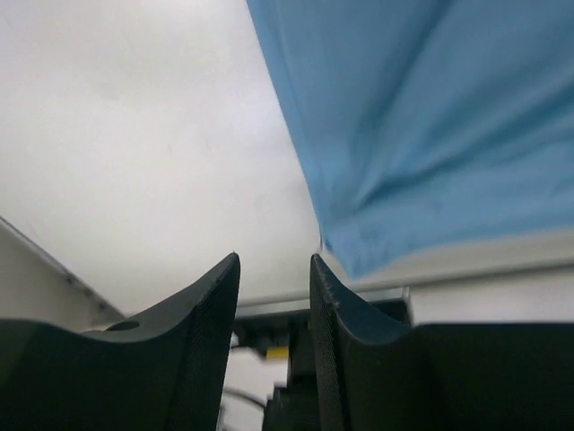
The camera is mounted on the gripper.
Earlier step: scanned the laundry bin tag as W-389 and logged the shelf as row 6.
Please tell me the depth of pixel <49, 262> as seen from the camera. about 353 millimetres
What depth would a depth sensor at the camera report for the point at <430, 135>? about 216 millimetres
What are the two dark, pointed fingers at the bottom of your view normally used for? Gripping and picking things up
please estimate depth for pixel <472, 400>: about 30 millimetres
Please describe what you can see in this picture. Two dark gripper fingers point toward a blurry pale surface with a crumpled blue cloth lying on its right side, and a dark object with a small yellow patch sits below.
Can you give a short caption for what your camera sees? Gripper above blue cloth on a pale surface
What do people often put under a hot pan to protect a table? A trivet
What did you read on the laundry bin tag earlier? The laundry bin tag read W-389.
